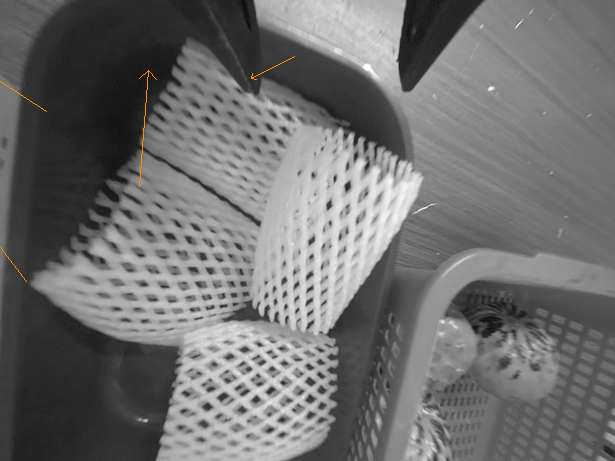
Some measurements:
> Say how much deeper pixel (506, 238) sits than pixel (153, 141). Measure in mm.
127
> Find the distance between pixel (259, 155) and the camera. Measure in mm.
139
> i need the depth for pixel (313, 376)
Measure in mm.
149
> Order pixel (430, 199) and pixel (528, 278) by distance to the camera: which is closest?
pixel (528, 278)
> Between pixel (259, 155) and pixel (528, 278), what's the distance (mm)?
145
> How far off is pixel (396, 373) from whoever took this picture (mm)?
112
